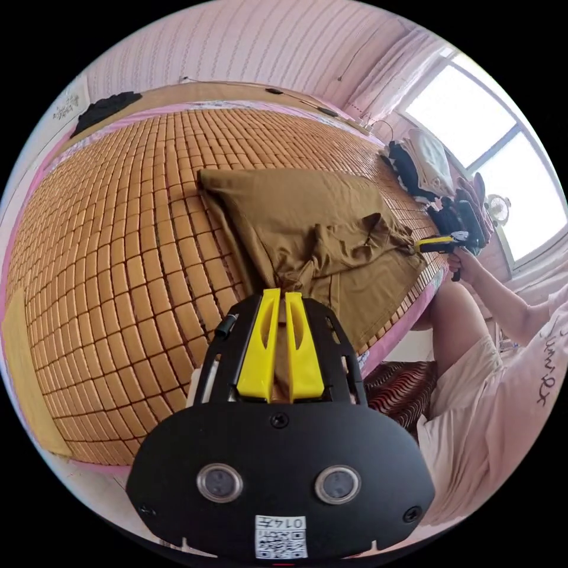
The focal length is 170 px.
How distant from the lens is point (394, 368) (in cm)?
46.9

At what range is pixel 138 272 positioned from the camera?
16.4 centimetres

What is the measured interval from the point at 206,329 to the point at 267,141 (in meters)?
0.484

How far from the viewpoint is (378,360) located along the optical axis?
0.268 metres

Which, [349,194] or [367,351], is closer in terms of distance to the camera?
[367,351]

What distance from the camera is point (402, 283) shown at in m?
0.330

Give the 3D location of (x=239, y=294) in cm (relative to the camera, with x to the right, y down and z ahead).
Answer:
(-5.9, 0.7, 20.2)

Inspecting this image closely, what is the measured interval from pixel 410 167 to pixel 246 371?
3.087 ft

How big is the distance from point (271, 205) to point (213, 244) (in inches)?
4.62

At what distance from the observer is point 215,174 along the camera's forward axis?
23.0cm

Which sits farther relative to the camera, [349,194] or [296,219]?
[349,194]

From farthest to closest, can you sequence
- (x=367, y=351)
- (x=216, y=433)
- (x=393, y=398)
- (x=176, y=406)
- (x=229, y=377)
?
(x=393, y=398) > (x=367, y=351) > (x=176, y=406) > (x=229, y=377) > (x=216, y=433)

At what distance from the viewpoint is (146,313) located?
0.515 ft

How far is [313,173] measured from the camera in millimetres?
328

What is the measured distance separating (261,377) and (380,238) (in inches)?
15.03

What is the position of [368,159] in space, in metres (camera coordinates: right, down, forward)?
(0.378, -0.601, 0.574)

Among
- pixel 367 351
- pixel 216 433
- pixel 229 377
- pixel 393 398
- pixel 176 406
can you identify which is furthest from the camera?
pixel 393 398

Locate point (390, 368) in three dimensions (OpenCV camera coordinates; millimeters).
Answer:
(368, 279, 483)

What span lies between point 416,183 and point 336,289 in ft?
2.456

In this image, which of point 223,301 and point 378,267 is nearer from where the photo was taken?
point 223,301

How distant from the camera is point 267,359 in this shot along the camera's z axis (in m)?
0.072

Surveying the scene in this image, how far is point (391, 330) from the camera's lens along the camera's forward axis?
28.2cm
